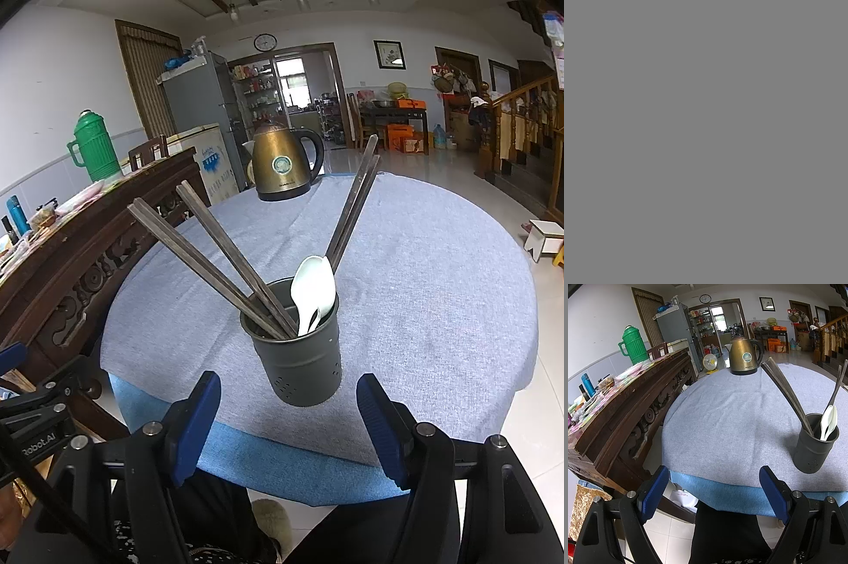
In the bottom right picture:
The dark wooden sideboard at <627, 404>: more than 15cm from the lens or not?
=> yes
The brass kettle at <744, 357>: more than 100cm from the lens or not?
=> no
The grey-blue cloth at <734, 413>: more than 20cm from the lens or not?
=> yes
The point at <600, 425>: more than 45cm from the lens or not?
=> no
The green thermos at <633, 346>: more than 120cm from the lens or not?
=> no
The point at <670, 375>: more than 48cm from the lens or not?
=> yes
